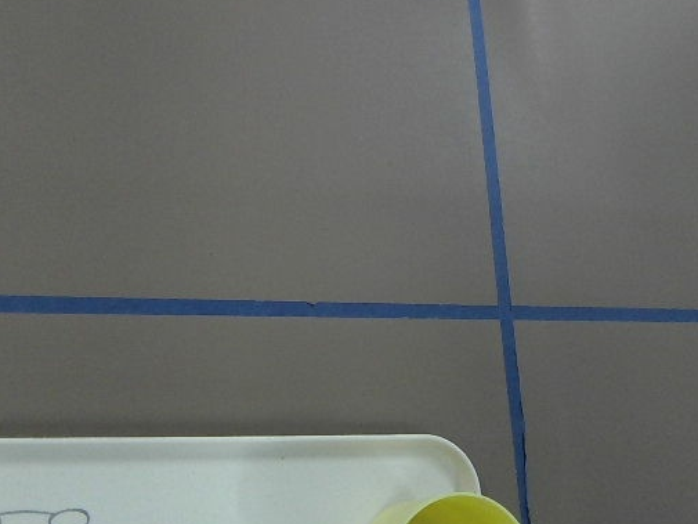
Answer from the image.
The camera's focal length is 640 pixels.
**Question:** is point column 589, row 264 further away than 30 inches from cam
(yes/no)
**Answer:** no

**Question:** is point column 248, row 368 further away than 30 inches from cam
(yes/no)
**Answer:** no

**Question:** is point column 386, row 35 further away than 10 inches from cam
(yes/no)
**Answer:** yes

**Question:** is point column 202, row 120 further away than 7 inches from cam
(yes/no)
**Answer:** yes

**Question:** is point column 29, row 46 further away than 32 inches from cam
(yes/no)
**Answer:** no

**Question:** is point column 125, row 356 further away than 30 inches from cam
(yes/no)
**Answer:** no

